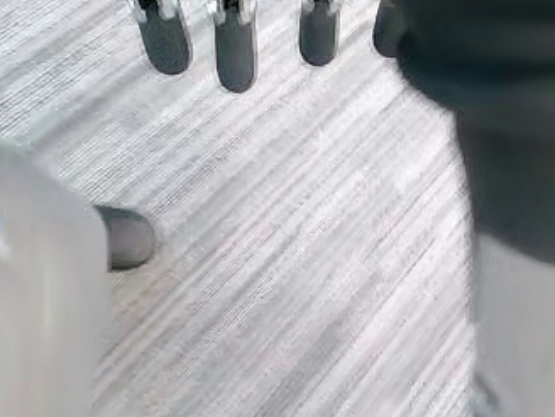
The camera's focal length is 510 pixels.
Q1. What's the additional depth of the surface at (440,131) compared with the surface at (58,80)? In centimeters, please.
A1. ~22 centimeters

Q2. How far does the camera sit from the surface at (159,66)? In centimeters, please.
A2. ~16 centimeters

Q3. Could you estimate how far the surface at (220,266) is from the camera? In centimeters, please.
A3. ~57 centimeters

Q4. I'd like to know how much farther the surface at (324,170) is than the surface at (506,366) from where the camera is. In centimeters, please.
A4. ~54 centimeters

